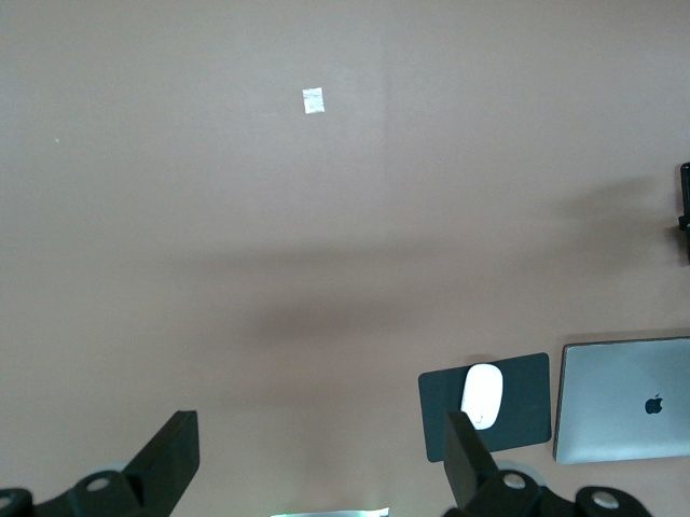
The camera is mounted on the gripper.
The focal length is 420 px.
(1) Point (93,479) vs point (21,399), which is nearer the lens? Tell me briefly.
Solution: Going with point (93,479).
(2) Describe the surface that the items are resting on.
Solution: They are on a plain, smooth, greyish-beige surface with soft shadows across it.
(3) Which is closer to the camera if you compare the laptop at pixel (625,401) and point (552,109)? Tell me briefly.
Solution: Point (552,109) is closer to the camera.
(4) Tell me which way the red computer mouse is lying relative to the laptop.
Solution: The mouse is white, not red, and it lies to the left of the laptop.
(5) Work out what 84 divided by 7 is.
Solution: 12
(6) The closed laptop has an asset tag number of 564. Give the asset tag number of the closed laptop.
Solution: The laptop's asset tag number is 564.
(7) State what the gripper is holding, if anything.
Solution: Nothing that can be seen
